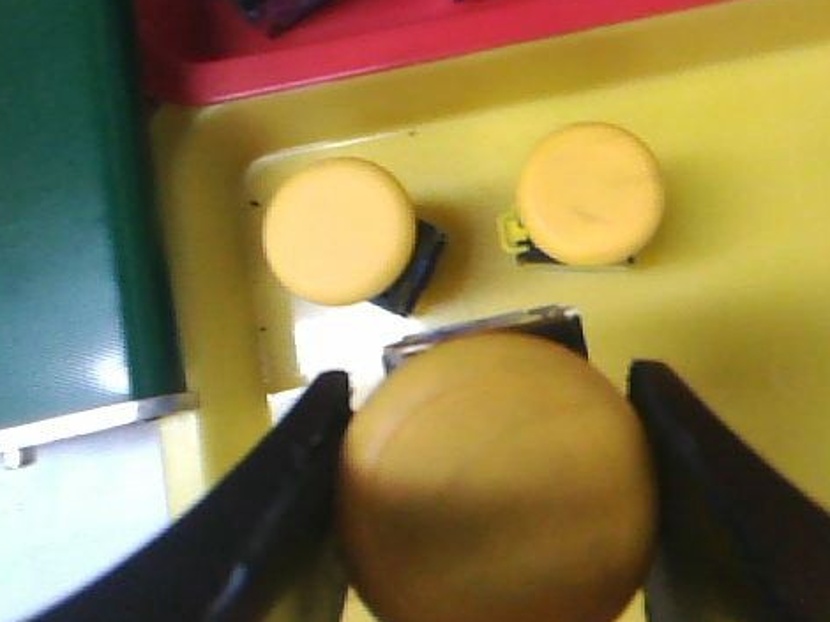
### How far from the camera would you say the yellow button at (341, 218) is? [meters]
0.217

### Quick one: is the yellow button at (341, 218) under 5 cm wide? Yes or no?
yes

